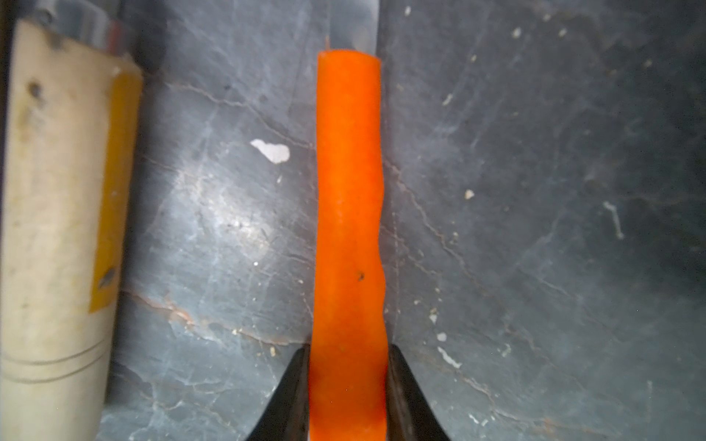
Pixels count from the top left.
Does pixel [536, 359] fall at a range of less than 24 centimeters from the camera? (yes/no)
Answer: Yes.
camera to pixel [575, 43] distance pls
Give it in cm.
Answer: 6.9
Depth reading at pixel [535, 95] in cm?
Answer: 7.3
